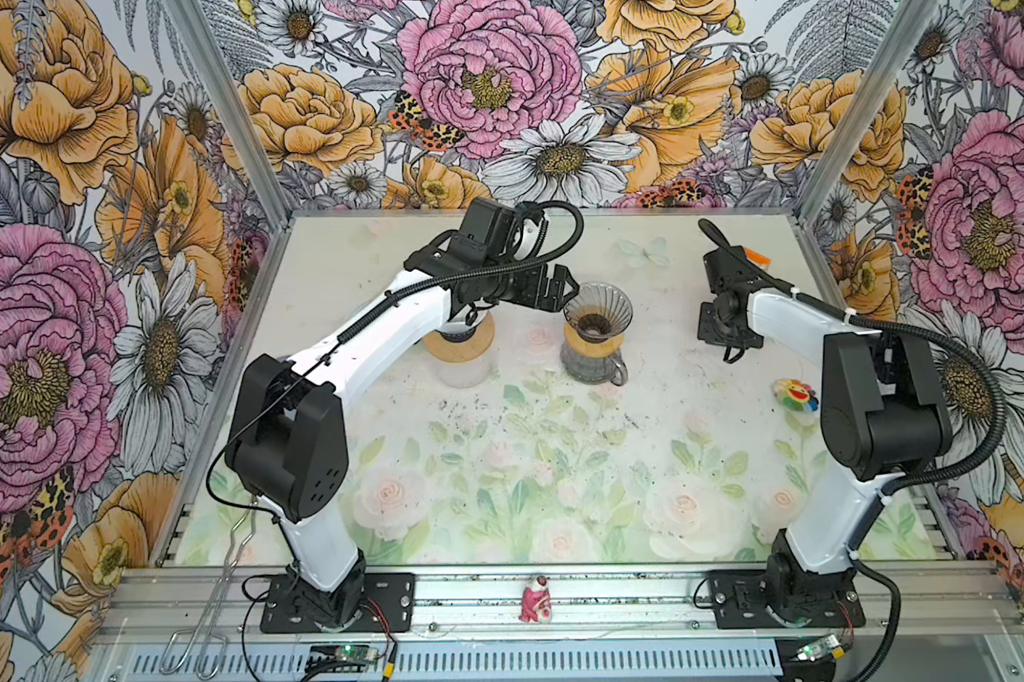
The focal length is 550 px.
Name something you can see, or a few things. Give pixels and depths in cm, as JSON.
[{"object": "pink small figurine", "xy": [537, 601], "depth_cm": 71.7}]
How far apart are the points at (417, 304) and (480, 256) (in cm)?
12.2
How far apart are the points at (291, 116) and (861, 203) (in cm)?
113.9
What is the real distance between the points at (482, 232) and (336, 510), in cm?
34.5
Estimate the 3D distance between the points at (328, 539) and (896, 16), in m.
1.159
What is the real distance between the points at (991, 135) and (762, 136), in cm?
39.6
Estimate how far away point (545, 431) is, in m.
0.915
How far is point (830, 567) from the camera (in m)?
0.639
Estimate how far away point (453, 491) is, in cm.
85.7
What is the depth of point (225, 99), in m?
1.018
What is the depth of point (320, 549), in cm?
58.5
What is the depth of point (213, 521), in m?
0.824
